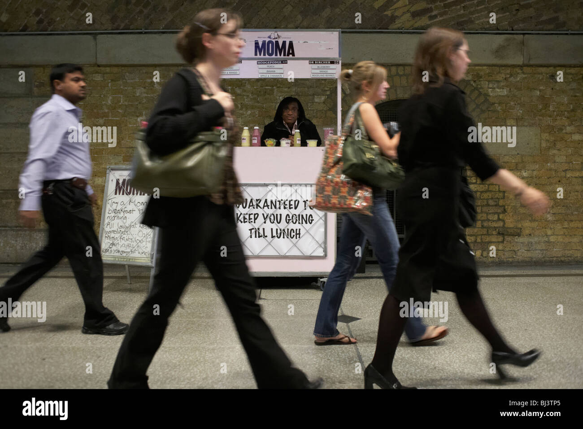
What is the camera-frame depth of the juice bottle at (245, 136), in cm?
610.2
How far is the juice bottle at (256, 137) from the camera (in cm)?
617.2
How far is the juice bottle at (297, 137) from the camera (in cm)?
613.7
